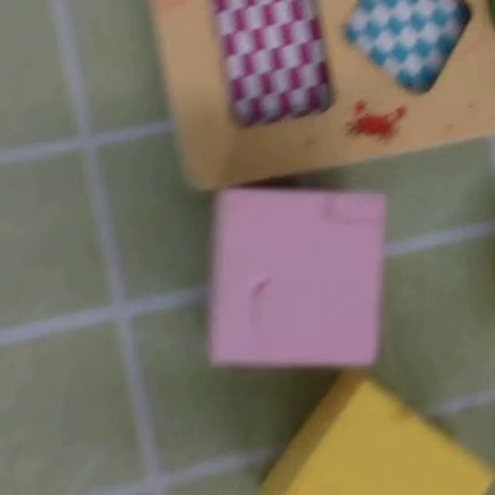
Query: Suppose the gripper picks items starting from the bottom of the frame and working up. Which of the yellow cube at [373, 490] or the pink cube at [296, 279] does it pick first? Return JSON.
Result: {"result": "the yellow cube"}
Query: A person facing toward the camera: which side of the yellow cube at [373, 490] is the pink cube at [296, 279] on for them, right or left? Return JSON.
Result: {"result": "right"}
Query: Seen from the camera, does reaching the yellow cube at [373, 490] from its left put the hand between the pink cube at [296, 279] and the yellow cube at [373, 490]? Return JSON.
Result: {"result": "yes"}
